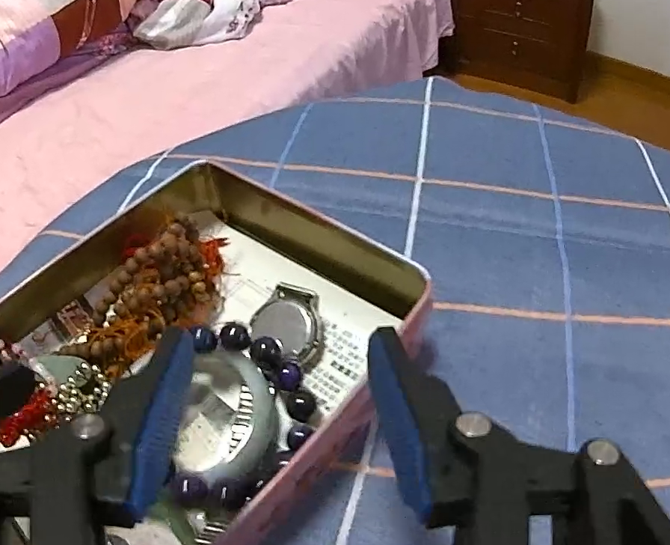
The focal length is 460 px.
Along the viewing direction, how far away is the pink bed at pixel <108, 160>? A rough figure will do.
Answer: 58 centimeters
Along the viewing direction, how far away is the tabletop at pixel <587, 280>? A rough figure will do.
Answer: 23 centimeters
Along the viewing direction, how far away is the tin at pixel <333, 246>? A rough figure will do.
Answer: 22 centimeters
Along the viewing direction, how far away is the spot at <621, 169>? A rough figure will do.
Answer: 29 centimeters
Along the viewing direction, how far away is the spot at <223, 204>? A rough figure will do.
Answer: 26 centimeters
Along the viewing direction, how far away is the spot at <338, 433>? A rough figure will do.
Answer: 16 centimeters
